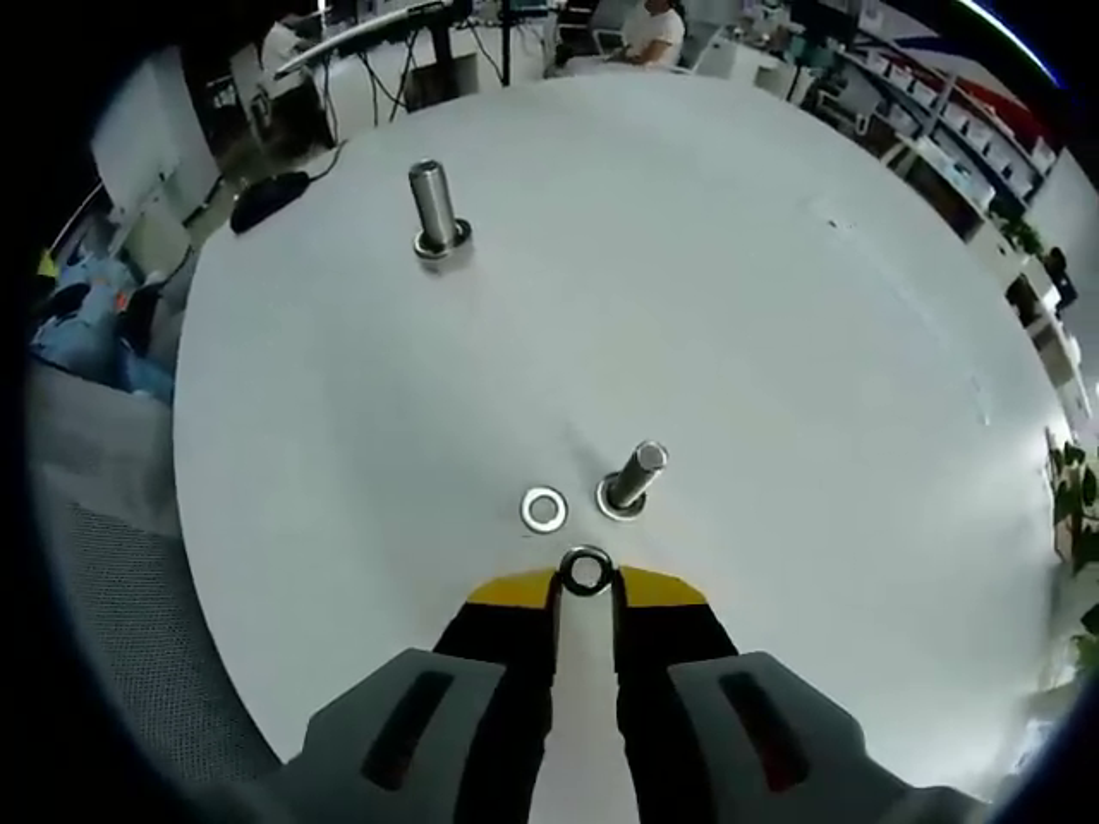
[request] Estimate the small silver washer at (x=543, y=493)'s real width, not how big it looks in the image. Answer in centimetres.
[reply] 1.9 centimetres
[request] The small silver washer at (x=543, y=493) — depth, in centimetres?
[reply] 14.7 centimetres
